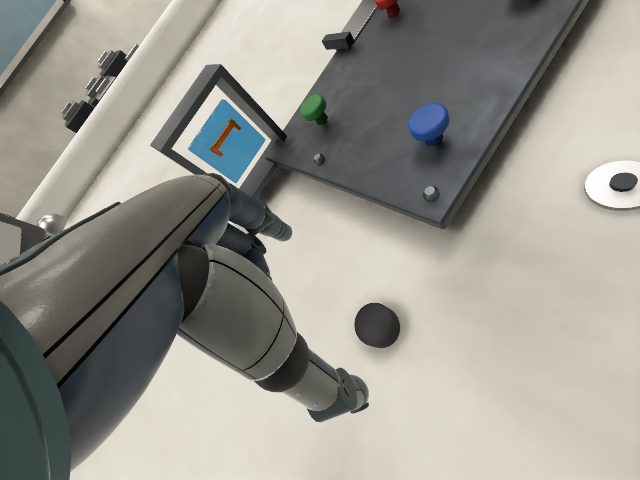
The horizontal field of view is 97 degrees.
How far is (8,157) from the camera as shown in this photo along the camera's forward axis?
517.9 cm

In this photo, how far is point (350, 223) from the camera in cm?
38.1

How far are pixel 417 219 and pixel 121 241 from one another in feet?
0.927

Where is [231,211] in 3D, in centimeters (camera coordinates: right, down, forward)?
(-4.2, -1.4, 13.5)

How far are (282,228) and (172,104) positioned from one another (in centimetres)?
108.1

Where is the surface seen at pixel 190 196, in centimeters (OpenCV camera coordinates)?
(-4.3, -1.5, 9.5)

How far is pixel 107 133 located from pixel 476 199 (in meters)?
1.358

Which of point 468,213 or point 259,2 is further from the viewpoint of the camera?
point 259,2

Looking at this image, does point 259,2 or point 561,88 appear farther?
point 259,2

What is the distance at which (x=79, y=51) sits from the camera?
17.211 feet

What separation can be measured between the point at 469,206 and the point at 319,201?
0.673ft

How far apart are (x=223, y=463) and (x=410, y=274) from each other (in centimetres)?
31.9

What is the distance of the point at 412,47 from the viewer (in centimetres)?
39.6

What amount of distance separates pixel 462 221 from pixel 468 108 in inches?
4.90

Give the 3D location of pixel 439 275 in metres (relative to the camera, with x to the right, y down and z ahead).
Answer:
(0.124, 0.037, 0.293)

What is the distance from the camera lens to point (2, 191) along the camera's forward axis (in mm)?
5295

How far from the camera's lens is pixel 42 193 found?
1.069m

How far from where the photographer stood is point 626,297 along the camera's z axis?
0.214 metres

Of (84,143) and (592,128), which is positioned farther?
(84,143)

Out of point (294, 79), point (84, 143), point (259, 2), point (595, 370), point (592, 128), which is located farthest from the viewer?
point (84, 143)

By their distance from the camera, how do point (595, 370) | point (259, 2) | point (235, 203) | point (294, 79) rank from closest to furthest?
point (235, 203) → point (595, 370) → point (294, 79) → point (259, 2)

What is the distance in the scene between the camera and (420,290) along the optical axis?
29.7 centimetres

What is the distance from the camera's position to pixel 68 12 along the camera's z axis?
4.978 metres
